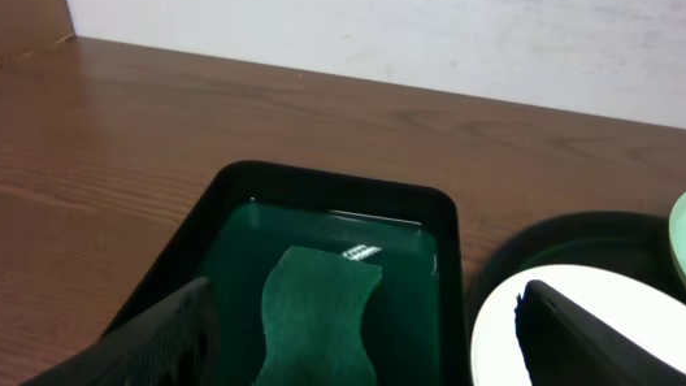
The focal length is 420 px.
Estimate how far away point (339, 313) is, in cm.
24.9
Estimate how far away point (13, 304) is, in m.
0.26
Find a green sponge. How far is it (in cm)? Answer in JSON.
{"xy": [318, 289], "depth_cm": 26.0}
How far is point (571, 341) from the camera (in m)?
0.07
